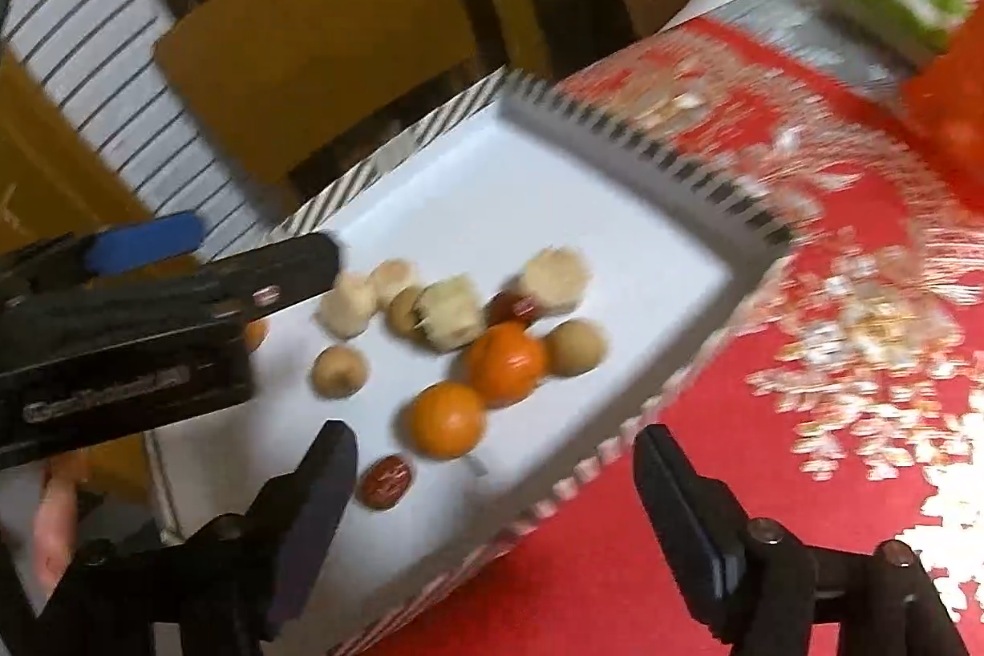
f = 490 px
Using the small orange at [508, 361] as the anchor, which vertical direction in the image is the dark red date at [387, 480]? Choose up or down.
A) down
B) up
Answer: A
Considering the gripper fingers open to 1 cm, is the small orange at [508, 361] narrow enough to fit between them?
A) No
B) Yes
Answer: A
